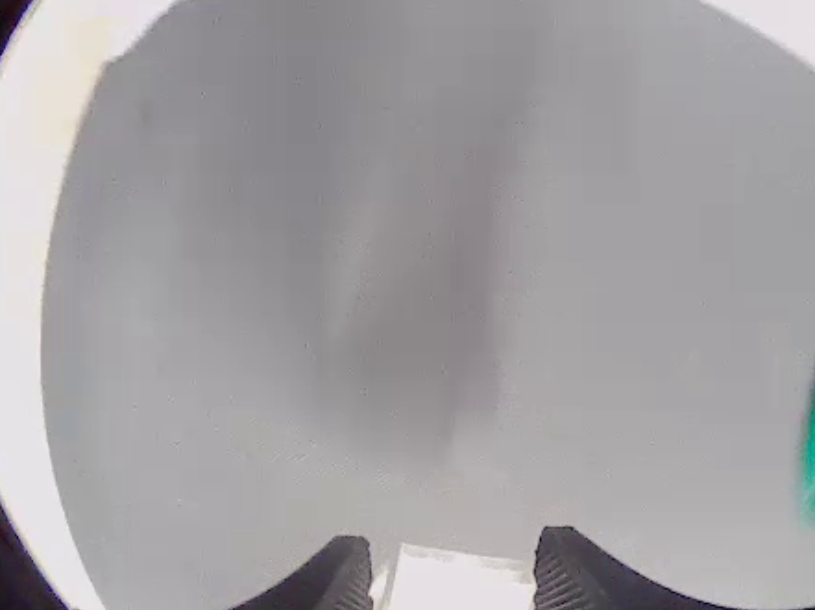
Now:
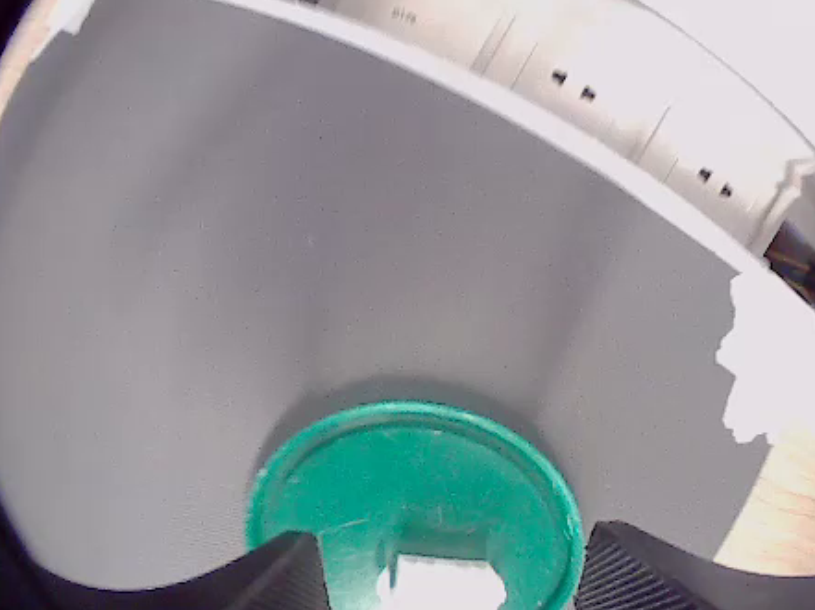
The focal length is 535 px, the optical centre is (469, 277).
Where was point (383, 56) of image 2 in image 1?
[766, 37]
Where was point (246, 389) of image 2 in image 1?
[797, 324]
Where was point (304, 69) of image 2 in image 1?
[729, 44]
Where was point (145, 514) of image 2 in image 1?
[702, 516]
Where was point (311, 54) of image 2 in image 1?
[724, 30]
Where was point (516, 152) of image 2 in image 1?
out of view
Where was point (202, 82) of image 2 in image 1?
[645, 46]
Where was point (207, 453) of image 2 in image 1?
[774, 400]
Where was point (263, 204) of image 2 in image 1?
[767, 166]
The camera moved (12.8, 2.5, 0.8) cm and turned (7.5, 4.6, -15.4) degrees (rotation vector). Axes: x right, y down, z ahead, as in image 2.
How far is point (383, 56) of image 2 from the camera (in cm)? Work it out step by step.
In image 1: (766, 37)
Lens distortion: too large to triangulate
Depth by eye ~ 13.0 cm
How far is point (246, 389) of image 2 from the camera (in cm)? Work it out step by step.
In image 1: (797, 324)
Lens distortion: too large to triangulate
Depth by eye ~ 11.2 cm
